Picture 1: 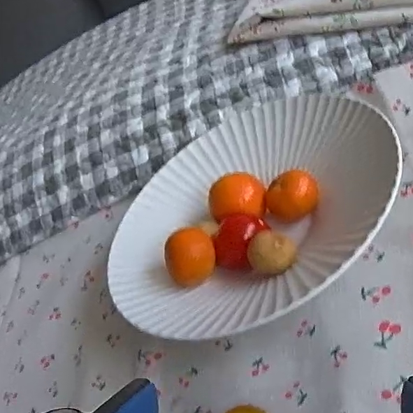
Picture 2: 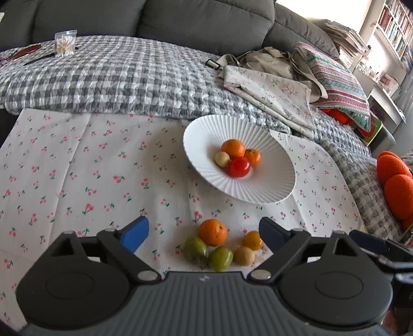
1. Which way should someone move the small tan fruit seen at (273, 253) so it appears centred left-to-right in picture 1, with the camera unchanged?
left
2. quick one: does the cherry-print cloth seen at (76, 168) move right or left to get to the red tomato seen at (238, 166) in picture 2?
right
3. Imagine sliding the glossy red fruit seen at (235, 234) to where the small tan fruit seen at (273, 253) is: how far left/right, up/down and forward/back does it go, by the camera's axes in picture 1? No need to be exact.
25 millimetres to the right, then 12 millimetres down, then 23 millimetres back
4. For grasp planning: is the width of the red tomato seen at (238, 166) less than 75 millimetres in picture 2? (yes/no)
yes
